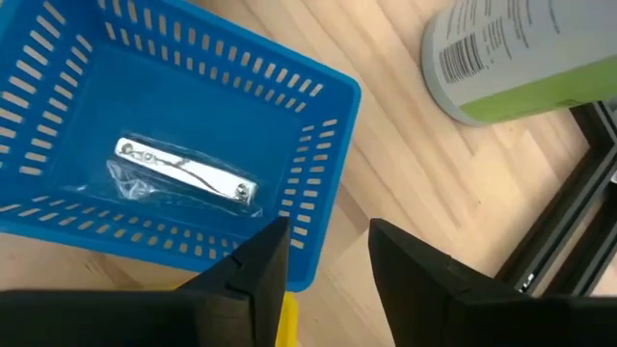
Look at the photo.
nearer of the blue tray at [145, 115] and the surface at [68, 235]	The surface at [68, 235]
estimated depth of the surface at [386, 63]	243 mm
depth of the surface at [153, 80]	183 mm
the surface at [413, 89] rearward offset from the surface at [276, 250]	172 mm
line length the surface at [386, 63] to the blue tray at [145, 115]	176 mm
